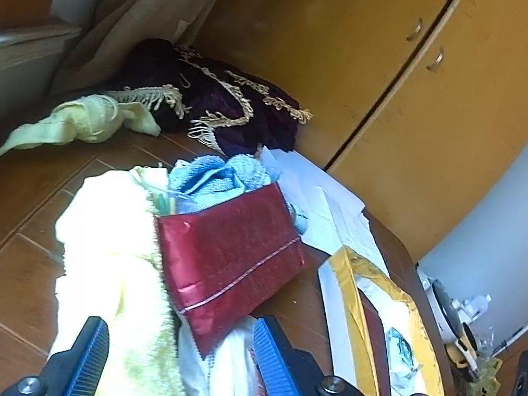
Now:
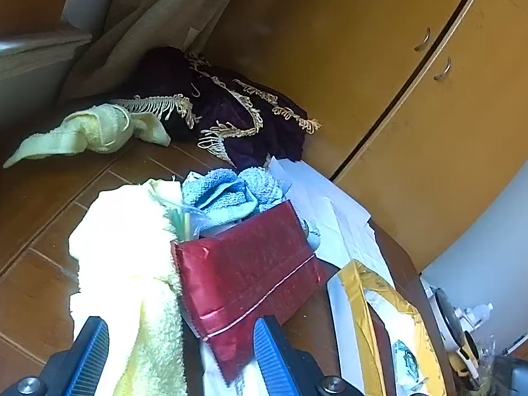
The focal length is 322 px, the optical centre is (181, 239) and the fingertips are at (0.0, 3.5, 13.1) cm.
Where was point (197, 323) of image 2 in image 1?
[175, 296]
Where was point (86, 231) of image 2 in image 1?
[71, 214]
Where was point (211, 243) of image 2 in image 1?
[192, 218]
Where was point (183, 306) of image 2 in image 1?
[164, 283]
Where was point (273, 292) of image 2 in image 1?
[254, 270]
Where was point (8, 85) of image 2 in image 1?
out of view
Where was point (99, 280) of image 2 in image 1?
[84, 261]
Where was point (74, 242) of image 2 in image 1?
[60, 226]
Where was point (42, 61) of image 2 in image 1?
[32, 54]
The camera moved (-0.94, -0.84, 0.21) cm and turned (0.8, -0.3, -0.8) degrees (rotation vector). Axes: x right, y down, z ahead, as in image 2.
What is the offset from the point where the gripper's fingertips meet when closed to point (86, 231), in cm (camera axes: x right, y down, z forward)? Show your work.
Match in image 1: (71, 214)
Lens distortion: too large to triangulate
Depth ≈ 19.9 cm
Right of the camera ≈ -6.1 cm
Down from the camera ≈ -0.5 cm
Offset = (right, down, depth) - fingertips = (-6.1, -0.5, 19.9) - (0.0, 3.5, 13.1) = (-6.1, -4.0, 6.8) cm
If I closed now, would that point be between the fingertips? no
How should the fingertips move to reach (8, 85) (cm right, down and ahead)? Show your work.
Match in image 1: out of view, so can't triangulate
Depth ≈ 24.1 cm
Right of the camera ≈ -16.0 cm
Down from the camera ≈ -14.2 cm
Offset = (right, down, depth) - fingertips = (-16.0, -14.2, 24.1) - (0.0, 3.5, 13.1) = (-16.0, -17.7, 11.0) cm
If I closed now, would that point be between the fingertips? no
